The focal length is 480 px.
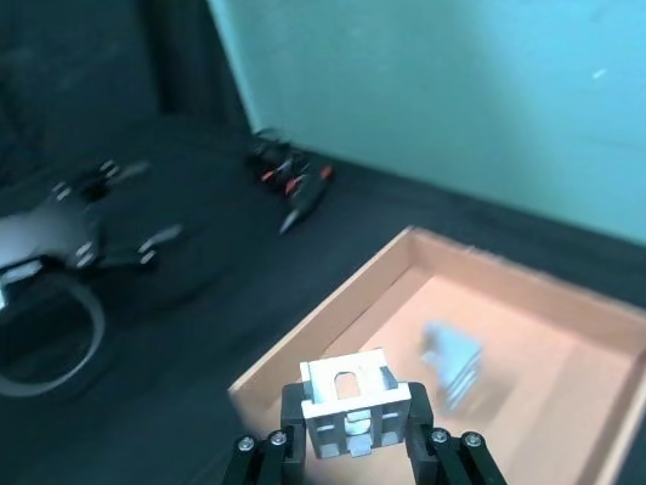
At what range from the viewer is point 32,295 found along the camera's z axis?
46.9cm

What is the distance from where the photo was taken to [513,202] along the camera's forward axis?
0.800 m

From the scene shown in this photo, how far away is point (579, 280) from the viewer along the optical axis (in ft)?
1.284

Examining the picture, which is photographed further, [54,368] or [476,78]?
[476,78]

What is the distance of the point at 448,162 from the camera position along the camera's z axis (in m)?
0.843

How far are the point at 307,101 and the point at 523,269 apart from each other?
70.4cm

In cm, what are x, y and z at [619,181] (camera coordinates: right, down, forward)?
(41.2, -8.5, 66.1)

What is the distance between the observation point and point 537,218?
457mm

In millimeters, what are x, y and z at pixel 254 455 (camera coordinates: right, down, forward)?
(-19, 59, 132)

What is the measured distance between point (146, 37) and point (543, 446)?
0.910m

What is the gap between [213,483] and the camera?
0.300 meters

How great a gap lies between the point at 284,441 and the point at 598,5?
2.105 feet

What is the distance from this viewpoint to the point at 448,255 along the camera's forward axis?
15.48 inches

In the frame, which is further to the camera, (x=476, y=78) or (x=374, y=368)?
(x=476, y=78)

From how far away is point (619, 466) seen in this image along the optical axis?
10.85 inches

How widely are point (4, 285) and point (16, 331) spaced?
0.140 meters

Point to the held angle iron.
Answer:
[350, 395]

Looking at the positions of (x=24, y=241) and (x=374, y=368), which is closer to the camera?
(x=374, y=368)
